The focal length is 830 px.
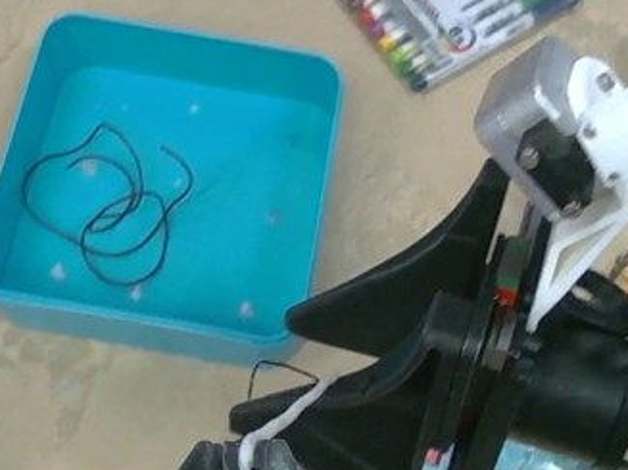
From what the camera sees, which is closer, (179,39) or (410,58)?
(179,39)

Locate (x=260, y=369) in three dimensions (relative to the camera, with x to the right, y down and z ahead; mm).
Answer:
(-32, 80, 487)

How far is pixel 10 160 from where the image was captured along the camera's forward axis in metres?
0.47

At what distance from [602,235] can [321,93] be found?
32.5 centimetres

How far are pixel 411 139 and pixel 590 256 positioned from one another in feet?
1.07

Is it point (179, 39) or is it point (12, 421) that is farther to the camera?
point (179, 39)

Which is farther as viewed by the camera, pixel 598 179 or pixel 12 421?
pixel 12 421

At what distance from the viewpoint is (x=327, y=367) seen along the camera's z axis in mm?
492

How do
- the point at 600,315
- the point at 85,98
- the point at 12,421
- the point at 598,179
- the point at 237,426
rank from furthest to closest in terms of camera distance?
the point at 85,98, the point at 12,421, the point at 237,426, the point at 600,315, the point at 598,179

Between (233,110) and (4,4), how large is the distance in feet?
0.58

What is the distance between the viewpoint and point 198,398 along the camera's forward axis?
1.569ft

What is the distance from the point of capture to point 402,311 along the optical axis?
1.122 feet

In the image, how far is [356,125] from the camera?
557mm

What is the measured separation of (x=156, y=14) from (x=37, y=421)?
0.29 metres

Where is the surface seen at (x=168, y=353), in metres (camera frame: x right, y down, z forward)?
(-0.087, 0.071, 0.486)

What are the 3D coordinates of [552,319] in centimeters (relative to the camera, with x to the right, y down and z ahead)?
(7.4, 2.7, 25.9)

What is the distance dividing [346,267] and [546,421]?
0.27 meters

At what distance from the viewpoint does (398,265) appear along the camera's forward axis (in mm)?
330

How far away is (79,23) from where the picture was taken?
1.682 feet

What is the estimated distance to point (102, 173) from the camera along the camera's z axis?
0.53 m

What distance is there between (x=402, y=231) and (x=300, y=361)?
0.11m

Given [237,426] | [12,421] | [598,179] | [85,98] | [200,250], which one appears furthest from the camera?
[85,98]

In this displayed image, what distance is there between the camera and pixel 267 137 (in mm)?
546
